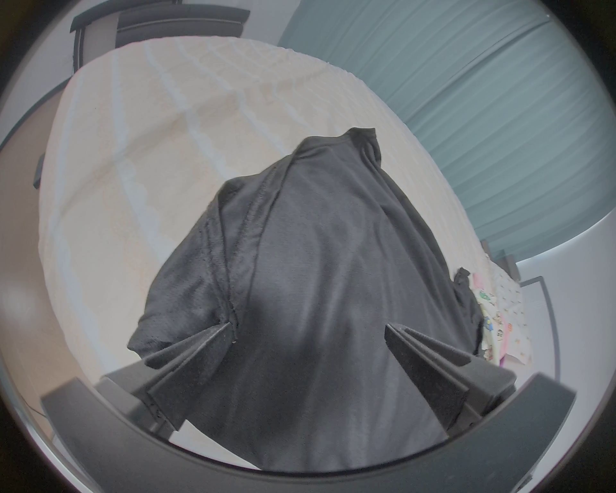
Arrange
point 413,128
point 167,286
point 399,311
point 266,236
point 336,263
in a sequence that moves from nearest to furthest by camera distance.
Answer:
point 167,286, point 266,236, point 336,263, point 399,311, point 413,128

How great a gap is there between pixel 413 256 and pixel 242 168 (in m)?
0.25

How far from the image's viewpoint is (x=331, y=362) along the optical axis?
0.12 m

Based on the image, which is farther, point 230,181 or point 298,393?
point 230,181

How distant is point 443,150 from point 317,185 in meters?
1.53

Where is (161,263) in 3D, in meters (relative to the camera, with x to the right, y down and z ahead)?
(-0.096, 0.012, 0.088)

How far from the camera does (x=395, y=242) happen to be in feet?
0.68

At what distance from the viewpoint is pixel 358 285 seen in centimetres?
15.4

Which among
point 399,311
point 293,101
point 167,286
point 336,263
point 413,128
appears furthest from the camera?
point 413,128

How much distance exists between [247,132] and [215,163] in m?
0.06

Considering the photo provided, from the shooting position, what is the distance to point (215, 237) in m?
0.11

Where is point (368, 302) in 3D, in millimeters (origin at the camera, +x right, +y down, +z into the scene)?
(61, 55, 153)

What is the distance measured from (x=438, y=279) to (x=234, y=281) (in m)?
0.32

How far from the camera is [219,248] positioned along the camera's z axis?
0.347 ft

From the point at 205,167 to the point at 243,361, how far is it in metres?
0.15

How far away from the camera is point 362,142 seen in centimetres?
23.8

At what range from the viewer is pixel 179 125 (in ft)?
0.40

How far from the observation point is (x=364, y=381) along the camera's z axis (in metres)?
0.12

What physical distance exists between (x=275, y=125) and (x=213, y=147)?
0.09 metres

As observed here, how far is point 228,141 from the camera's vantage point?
14.4cm

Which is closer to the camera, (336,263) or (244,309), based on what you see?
(244,309)

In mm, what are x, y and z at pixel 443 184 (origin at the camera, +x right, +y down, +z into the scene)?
(699, -319, 676)

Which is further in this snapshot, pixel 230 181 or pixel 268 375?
pixel 230 181
